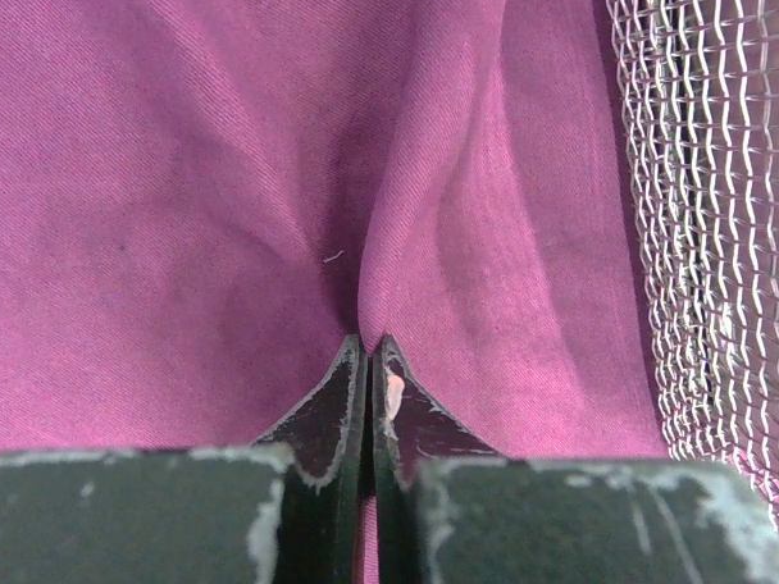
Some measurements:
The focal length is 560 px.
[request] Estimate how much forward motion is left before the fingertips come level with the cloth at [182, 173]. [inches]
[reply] 1.0 in.
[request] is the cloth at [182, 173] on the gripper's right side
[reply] No.
